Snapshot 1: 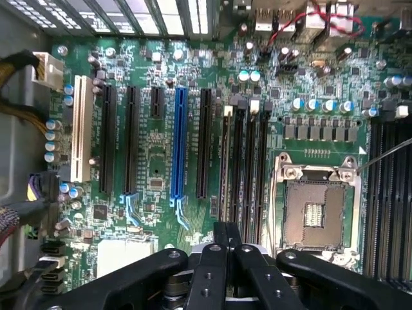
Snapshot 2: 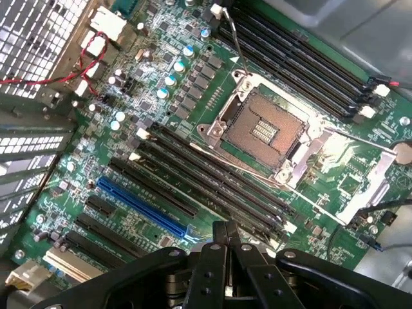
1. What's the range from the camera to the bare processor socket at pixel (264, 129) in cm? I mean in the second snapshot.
It's 22.3 centimetres away.
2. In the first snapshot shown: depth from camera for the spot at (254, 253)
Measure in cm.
Close to 10.9 centimetres.
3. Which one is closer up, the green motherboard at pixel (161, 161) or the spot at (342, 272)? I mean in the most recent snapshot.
The spot at (342, 272).
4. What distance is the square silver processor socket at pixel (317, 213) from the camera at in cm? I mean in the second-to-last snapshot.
It's roughly 21.3 centimetres from the lens.
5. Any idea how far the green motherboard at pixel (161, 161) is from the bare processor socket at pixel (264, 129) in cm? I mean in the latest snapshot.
Around 9.5 centimetres, point to point.
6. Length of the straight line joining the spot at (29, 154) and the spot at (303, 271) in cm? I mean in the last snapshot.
roughly 19.4 centimetres
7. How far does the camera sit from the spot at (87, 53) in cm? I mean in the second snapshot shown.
Roughly 19.9 centimetres from the viewpoint.
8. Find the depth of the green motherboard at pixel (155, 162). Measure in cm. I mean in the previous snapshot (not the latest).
Estimated at 21.7 centimetres.
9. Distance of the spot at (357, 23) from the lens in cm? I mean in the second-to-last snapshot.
Roughly 20.2 centimetres from the viewpoint.
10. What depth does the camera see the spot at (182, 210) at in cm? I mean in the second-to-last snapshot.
It's about 21.5 centimetres away.
